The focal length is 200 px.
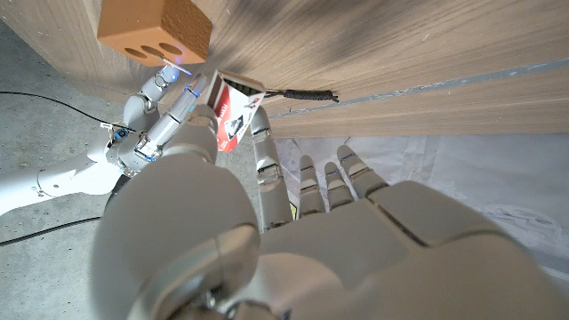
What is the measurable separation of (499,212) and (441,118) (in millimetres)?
195

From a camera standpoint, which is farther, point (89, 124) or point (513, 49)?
point (89, 124)

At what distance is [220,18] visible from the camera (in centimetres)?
19.6

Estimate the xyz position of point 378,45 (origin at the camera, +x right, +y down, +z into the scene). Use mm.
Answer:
(98, -109, 197)

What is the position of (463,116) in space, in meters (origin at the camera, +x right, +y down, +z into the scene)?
(0.307, -0.076, 0.332)

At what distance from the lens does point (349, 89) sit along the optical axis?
1.004 ft

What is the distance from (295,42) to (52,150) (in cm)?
92.7

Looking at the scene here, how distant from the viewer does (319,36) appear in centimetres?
19.8

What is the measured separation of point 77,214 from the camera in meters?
0.742

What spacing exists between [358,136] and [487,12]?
1.595 feet

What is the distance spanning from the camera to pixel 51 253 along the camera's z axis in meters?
0.703

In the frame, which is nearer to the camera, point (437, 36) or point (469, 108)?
point (437, 36)

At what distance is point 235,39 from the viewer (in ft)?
0.745

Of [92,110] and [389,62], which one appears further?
[92,110]

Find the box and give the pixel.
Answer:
[232, 112]

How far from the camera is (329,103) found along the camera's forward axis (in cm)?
38.0

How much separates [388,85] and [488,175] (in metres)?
0.304

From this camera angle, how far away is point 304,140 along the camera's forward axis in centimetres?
82.2
